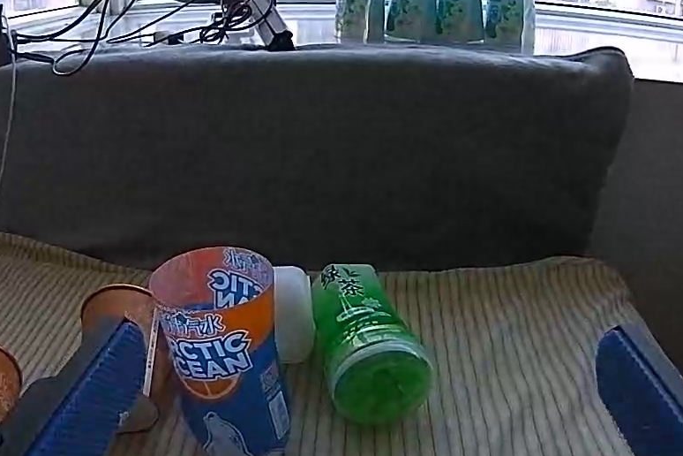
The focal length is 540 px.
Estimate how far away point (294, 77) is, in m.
0.491
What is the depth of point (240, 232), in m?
0.533
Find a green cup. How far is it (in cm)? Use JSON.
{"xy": [373, 353], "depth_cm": 30.7}
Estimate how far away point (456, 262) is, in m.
0.553
